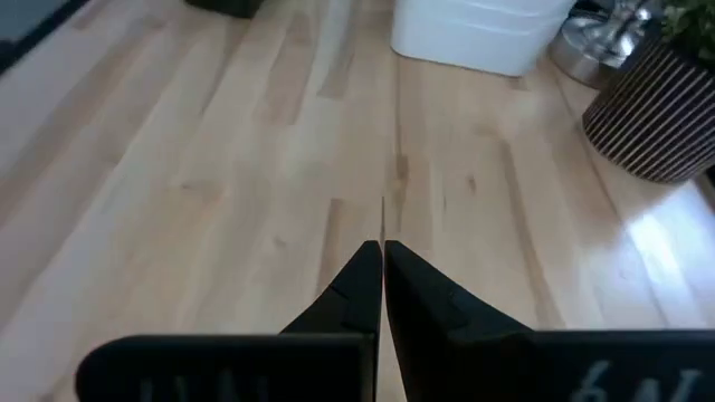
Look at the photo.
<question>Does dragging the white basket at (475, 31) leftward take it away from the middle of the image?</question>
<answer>no</answer>
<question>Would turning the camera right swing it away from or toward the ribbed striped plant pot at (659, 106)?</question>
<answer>toward</answer>
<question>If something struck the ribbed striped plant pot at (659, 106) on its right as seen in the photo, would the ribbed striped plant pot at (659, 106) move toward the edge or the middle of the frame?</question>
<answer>the middle</answer>
